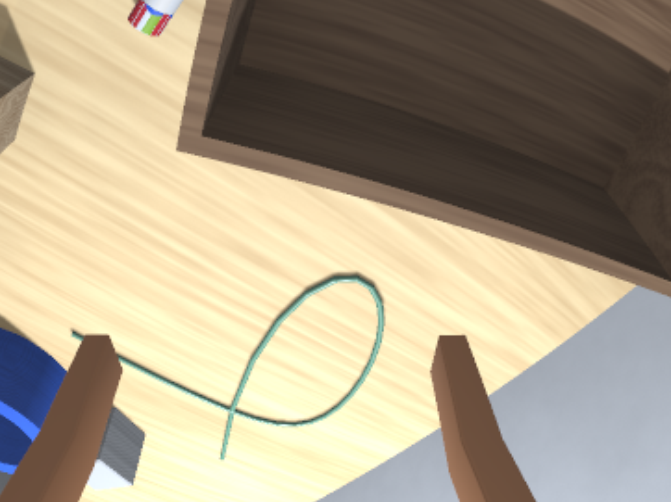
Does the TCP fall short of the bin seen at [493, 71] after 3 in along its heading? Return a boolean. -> true
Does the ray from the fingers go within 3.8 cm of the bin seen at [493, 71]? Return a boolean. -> false
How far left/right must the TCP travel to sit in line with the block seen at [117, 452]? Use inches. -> left by 4.7 in
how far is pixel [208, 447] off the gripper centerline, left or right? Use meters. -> left by 0.067 m
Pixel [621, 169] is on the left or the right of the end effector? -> right
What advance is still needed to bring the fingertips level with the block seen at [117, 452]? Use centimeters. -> 8.9 cm
